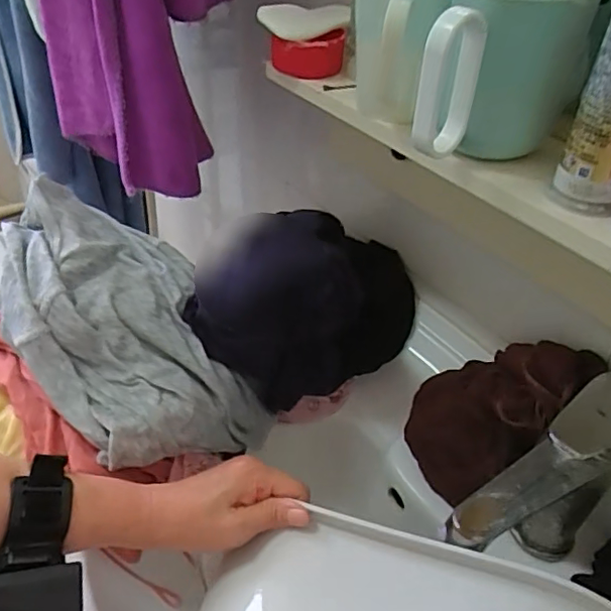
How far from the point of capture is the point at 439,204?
55.6cm

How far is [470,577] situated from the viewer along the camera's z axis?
0.347 m

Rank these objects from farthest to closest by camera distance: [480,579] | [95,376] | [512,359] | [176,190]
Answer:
[176,190], [512,359], [95,376], [480,579]

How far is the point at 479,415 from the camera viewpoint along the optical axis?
486 mm

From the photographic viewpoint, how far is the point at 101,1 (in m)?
0.497

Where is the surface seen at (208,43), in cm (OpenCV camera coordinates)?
(-14.8, -39.5, 88.7)

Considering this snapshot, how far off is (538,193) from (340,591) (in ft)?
0.916

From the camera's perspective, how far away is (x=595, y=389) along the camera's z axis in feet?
1.189

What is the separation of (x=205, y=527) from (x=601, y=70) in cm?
35.4

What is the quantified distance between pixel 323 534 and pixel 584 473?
17.6 centimetres

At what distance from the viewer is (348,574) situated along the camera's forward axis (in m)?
0.369

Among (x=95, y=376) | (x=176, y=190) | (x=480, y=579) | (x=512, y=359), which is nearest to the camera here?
(x=480, y=579)

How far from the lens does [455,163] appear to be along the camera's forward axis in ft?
1.273

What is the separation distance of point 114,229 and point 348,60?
252mm

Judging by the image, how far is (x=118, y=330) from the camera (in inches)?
17.63

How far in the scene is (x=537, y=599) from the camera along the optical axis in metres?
0.329

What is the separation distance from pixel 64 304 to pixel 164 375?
93mm

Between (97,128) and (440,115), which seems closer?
(440,115)

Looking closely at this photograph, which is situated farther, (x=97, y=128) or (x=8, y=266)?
(x=97, y=128)

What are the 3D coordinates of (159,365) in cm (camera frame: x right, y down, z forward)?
(-11.7, 4.8, 45.8)

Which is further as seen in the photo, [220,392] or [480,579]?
[220,392]

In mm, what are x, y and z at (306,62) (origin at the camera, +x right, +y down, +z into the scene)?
(0, -205, 496)

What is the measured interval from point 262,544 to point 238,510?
32 millimetres
